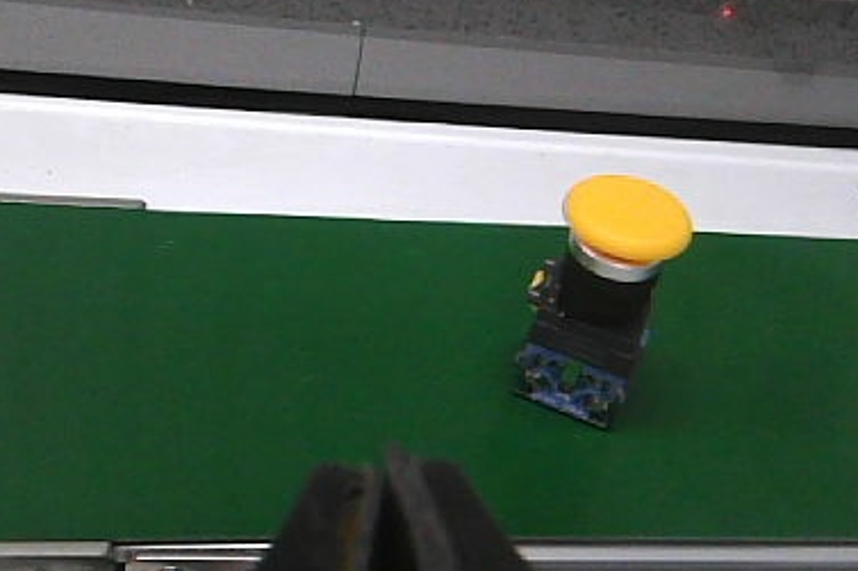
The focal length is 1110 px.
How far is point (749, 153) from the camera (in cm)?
63.7
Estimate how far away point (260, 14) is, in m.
0.569
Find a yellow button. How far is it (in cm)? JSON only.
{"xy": [624, 217], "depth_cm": 32.5}
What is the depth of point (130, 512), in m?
0.314
